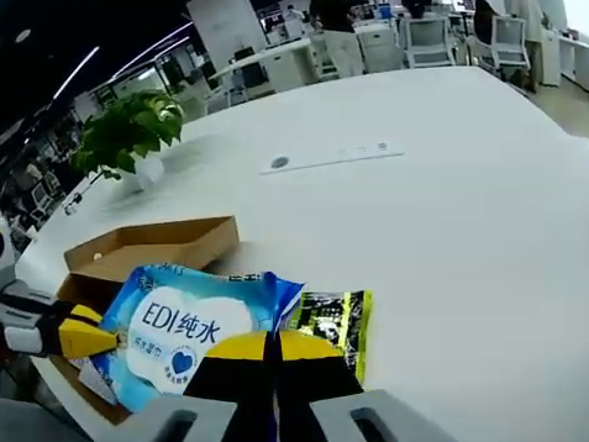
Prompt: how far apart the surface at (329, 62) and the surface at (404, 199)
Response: ~277 centimetres

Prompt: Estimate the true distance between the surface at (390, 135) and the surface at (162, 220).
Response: Best guess: 52 centimetres.

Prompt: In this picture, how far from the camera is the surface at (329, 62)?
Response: Close to 250 centimetres.

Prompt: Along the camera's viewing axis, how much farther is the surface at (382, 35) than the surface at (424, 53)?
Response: Just about 32 centimetres.

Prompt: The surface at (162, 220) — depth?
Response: 53 centimetres.

